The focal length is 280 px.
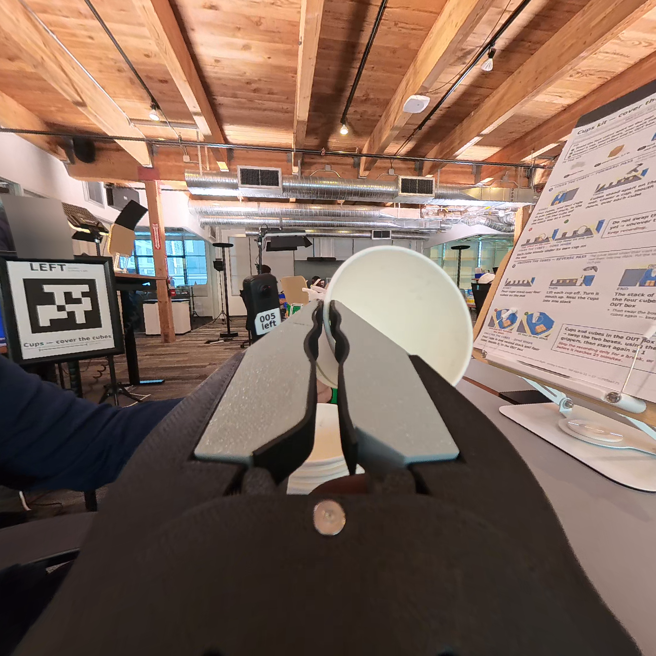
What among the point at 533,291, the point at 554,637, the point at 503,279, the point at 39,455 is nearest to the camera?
the point at 554,637

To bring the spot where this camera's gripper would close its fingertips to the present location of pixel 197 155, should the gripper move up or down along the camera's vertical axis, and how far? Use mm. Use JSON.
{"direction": "up", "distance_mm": 2787}

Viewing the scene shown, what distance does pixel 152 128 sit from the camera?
4020 mm

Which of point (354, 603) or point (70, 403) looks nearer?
point (354, 603)

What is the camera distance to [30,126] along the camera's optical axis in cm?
361.3

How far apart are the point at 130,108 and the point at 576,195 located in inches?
203.37

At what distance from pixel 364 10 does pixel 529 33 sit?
5.525 ft

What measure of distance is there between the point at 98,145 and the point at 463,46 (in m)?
5.21

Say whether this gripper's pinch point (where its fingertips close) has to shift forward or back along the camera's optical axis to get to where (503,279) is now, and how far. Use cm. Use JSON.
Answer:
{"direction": "forward", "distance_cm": 36.5}

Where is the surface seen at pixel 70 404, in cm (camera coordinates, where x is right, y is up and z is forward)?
(-34.5, -10.2, 36.8)

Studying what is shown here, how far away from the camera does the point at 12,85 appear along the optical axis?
3.18 meters

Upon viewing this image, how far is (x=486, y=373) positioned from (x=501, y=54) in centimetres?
402.6

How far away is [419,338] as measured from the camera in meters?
0.17

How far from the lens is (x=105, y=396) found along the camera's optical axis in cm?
196.0

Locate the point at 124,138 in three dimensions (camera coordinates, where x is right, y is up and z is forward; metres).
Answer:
(-2.685, 2.491, 3.625)

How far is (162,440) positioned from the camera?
6.7 cm

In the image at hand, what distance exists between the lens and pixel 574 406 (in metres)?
0.52

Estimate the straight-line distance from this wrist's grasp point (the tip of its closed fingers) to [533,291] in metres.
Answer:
0.45

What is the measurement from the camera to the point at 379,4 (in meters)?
2.42

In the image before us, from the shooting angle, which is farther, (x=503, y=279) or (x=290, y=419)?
(x=503, y=279)

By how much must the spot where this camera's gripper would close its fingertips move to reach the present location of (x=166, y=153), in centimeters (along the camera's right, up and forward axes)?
(-263.2, 283.0, 434.5)

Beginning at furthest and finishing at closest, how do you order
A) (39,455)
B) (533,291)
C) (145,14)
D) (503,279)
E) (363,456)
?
(145,14) → (503,279) → (533,291) → (39,455) → (363,456)

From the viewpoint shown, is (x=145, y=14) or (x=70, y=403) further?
(x=145, y=14)

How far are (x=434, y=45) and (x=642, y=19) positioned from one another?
1.95 meters

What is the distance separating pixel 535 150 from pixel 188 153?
5.52 meters

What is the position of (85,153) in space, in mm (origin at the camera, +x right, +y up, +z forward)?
(-3697, 2655, 4197)

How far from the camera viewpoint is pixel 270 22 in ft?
8.36
